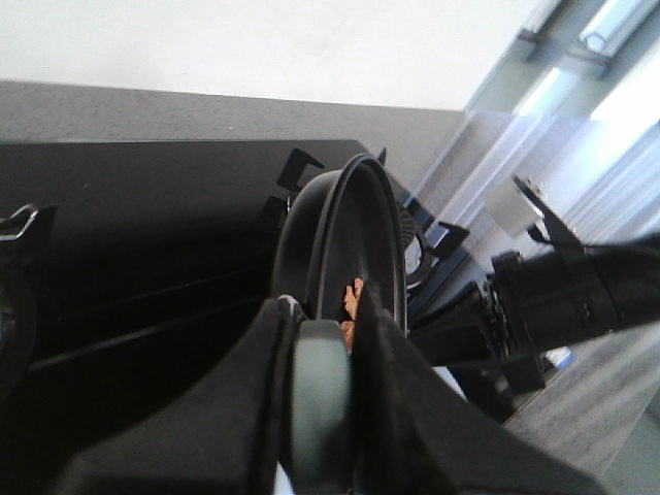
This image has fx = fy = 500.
Prompt: Give the depth of the surface at (372, 200) relative to the camera.
Response: 0.292 metres

Prompt: What's the depth to the surface at (77, 83)?
Response: 0.543 metres

Prompt: distance from camera to the surface at (279, 54)?
Response: 0.682 metres

